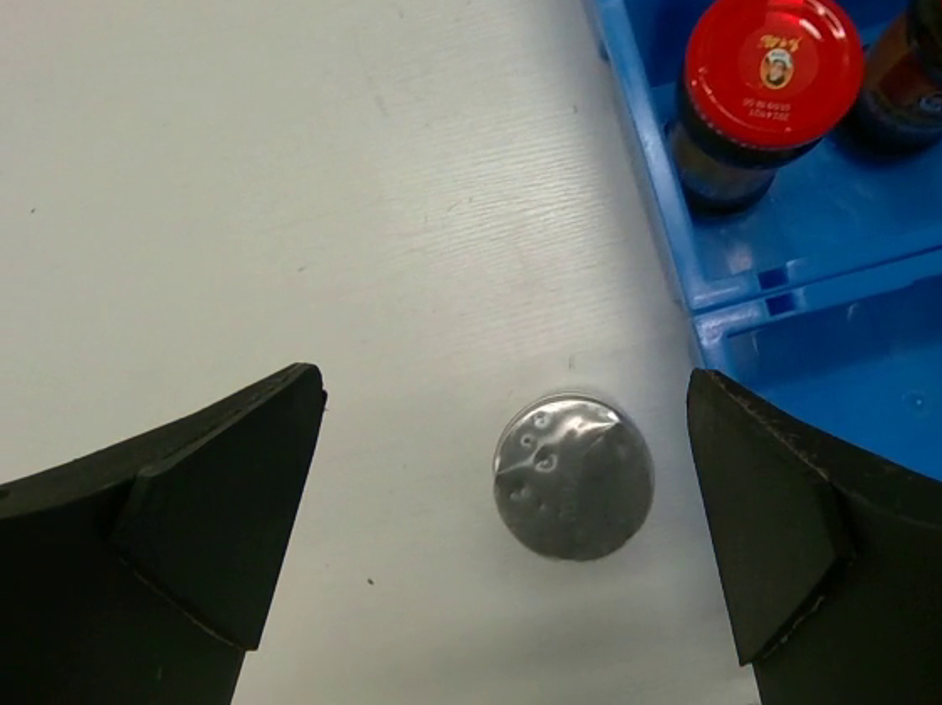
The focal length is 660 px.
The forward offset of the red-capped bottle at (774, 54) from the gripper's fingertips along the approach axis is 14.8 cm.
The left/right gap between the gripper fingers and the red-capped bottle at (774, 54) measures 9.8 cm right.
